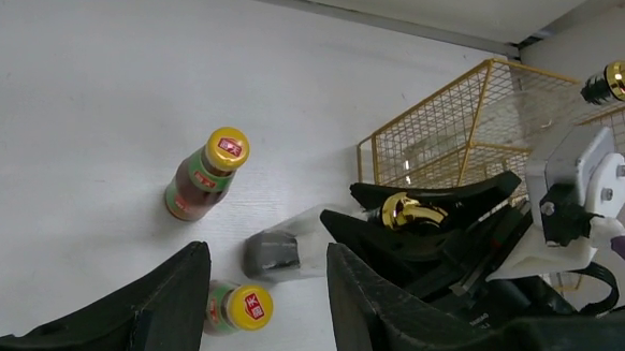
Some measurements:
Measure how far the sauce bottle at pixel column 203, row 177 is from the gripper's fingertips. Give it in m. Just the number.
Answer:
0.220
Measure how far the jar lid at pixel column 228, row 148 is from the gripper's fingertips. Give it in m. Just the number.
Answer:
0.187
